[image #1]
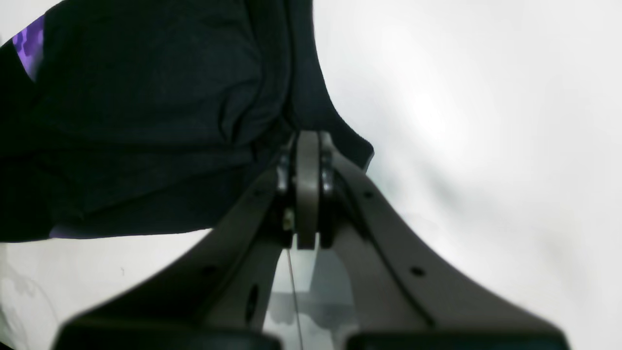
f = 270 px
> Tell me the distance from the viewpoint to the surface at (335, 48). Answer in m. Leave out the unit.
0.170
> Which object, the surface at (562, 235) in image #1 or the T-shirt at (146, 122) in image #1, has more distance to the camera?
T-shirt at (146, 122) in image #1
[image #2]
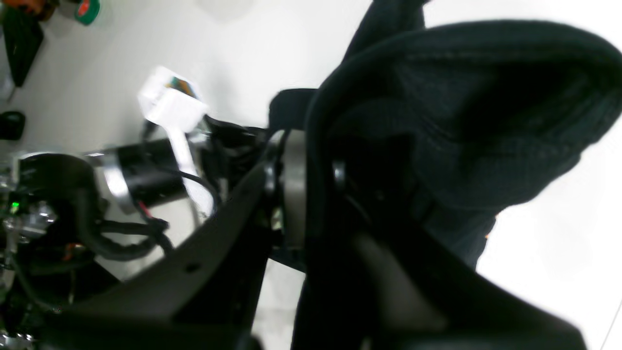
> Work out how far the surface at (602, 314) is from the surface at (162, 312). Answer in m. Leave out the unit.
0.279
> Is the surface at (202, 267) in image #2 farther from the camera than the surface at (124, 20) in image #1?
No
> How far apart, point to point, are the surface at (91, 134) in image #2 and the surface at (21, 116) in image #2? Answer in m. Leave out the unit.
0.240
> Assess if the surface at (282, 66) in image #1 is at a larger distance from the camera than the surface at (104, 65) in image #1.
No
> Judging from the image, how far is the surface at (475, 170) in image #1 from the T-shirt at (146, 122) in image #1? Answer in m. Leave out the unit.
0.226
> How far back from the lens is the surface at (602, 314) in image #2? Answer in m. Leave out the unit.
0.183
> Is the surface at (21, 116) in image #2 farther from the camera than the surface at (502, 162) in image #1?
Yes
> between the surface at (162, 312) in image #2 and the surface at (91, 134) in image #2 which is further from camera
surface at (91, 134) in image #2
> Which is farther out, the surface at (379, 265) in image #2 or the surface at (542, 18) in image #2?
surface at (542, 18) in image #2
